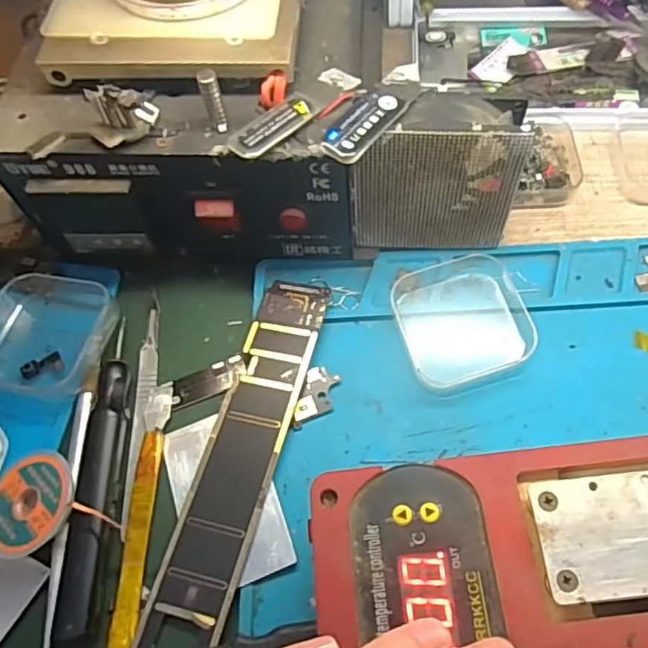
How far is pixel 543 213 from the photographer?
0.339 metres

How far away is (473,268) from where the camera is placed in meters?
0.312

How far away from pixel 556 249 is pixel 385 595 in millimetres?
210

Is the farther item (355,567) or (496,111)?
(496,111)

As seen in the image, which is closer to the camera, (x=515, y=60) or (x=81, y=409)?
(x=81, y=409)

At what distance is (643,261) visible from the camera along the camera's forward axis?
309 mm

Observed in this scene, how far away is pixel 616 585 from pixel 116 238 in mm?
268

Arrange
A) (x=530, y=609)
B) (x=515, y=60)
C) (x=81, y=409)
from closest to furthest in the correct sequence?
(x=530, y=609)
(x=81, y=409)
(x=515, y=60)

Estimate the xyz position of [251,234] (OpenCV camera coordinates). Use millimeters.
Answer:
(-36, -45, 303)

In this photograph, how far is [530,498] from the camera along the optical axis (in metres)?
0.200

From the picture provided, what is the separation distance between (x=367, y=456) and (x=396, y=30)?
31.3 cm

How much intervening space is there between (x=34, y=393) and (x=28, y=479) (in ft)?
0.160

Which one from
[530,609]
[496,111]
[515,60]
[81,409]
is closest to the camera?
[530,609]

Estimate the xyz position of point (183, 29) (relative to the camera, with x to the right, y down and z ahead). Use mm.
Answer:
(-61, -130, 269)

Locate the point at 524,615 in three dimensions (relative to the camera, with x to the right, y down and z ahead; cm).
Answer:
(6.7, 9.6, 18.4)

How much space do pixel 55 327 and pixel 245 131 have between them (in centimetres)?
15.0

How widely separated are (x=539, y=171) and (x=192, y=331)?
0.721 feet

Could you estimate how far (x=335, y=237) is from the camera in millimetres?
306

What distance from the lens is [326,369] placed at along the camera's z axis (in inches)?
11.56

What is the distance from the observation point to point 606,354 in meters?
0.285

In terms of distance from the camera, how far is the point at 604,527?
191 millimetres

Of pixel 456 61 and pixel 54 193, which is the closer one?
pixel 54 193

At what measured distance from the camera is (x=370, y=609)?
19.1 centimetres
